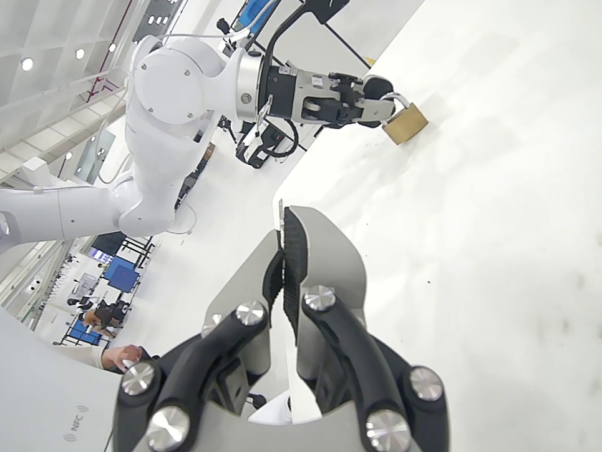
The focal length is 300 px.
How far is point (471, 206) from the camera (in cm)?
25.1
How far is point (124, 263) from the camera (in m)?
4.798
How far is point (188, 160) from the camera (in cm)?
40.0
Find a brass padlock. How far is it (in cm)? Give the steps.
Pixel: (406, 123)
Opposite edges: (384, 128), (413, 104)
Span in the image = √((413 − 384)² + (128 − 104)²) = 38 px
True span ≈ 4.3 cm
Distance = focal length × true span ÷ span in the image = 300 × 4.3 ÷ 38 = 33.9 cm
